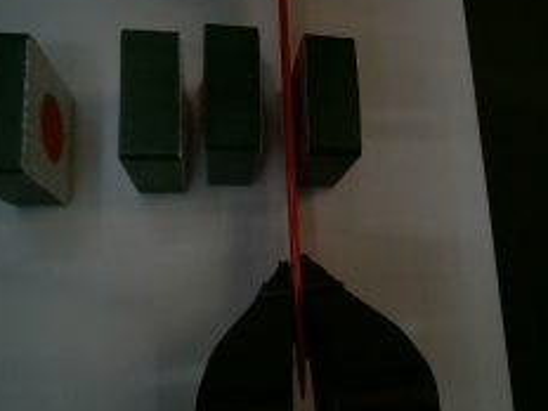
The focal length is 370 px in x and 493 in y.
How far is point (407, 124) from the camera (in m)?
0.165
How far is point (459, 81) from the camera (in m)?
0.171
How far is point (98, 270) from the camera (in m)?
0.138
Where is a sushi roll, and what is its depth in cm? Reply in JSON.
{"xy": [230, 107], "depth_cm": 11.8}
